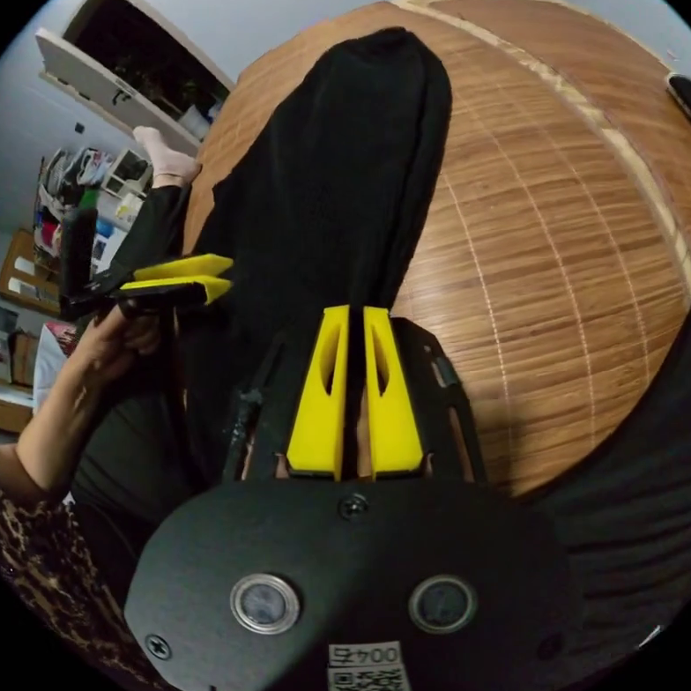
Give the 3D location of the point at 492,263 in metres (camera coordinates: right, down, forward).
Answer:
(0.125, -0.069, 0.180)

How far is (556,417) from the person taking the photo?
0.473ft

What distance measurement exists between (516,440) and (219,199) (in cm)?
51.4

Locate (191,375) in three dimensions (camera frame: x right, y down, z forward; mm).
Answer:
(-222, 46, 319)

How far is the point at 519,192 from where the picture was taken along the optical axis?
0.169 m

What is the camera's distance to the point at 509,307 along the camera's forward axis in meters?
0.170

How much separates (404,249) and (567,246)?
0.152 m

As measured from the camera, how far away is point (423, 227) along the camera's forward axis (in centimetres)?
21.3

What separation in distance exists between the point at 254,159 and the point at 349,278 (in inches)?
12.19

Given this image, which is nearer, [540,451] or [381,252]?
[540,451]

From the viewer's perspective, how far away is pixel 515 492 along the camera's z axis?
150 mm

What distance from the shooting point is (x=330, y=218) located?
0.245 metres

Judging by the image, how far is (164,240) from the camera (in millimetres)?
410

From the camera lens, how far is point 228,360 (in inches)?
11.42

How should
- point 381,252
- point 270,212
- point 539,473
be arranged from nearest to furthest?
point 539,473 < point 381,252 < point 270,212

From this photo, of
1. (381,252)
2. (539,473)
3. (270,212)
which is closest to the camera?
(539,473)

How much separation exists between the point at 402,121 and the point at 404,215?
0.472ft

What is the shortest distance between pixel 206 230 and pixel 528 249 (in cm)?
45.5

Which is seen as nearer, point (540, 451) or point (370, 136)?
point (540, 451)

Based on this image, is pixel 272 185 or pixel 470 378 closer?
pixel 470 378

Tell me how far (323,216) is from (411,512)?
272mm

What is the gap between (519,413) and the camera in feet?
0.522

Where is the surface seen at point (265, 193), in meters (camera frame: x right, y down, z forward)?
(-0.117, -0.212, 0.299)
